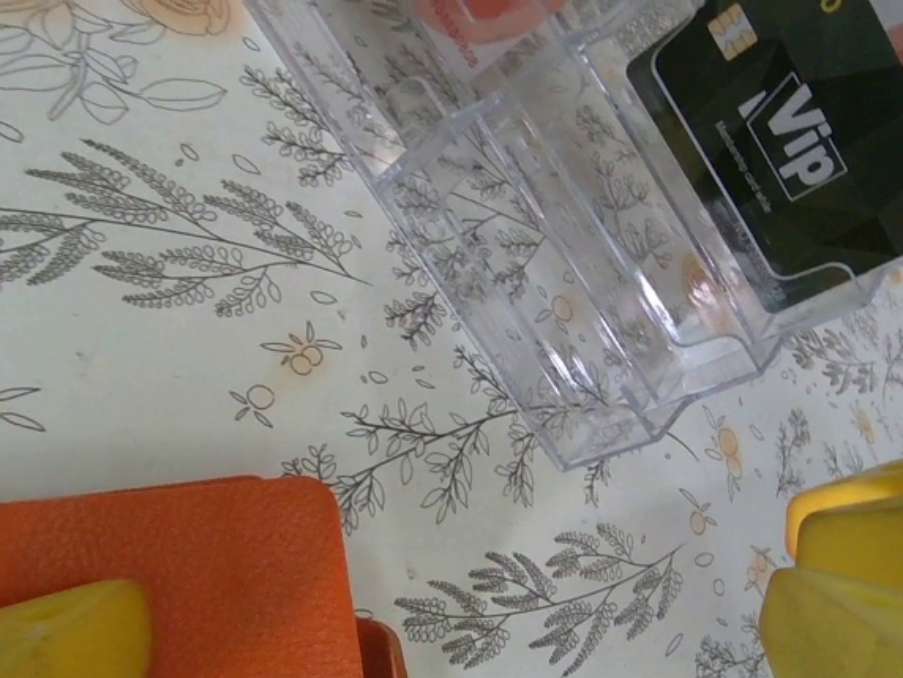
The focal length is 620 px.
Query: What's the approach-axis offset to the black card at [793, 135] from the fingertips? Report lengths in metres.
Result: 0.106
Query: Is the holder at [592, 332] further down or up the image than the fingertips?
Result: up
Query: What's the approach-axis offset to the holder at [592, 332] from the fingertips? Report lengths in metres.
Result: 0.127
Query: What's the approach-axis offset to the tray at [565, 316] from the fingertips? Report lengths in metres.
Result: 0.123
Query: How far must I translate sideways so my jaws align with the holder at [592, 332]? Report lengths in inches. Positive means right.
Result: 1.9
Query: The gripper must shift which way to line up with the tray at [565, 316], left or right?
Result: right
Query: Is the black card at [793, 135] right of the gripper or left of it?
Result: right
